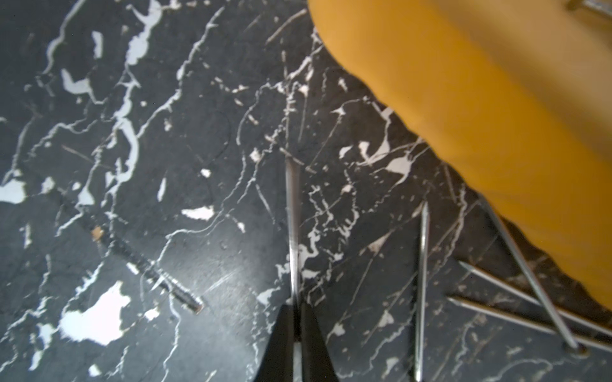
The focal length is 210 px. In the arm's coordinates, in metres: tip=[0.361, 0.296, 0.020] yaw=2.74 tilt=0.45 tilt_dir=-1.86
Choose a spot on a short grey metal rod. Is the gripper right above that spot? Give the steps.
Short grey metal rod: pixel (475, 269)
Where the gripper would land: (298, 314)
Gap right in the picture: about 0.074 m
Gap up in the picture: about 0.022 m
Picture right, in the arm's axes = (cos(yaw), sin(yaw)) = (cos(2.74), sin(2.74)) = (-0.920, 0.391)
Picture up, in the arm's axes = (-sin(yaw), cos(yaw)) = (-0.391, -0.920)
Move = gap right * picture right + gap up * picture up = 0.074 * (-0.920, 0.391) + 0.022 * (-0.391, -0.920) = (-0.077, 0.009) m
New position = tip + move = (0.361, 0.296) + (-0.077, 0.009) = (0.284, 0.305) m
Length of the move = sqrt((-0.077)^2 + 0.009^2) = 0.078 m
Lined up (within 0.02 m)? 0.078 >= 0.02, so no
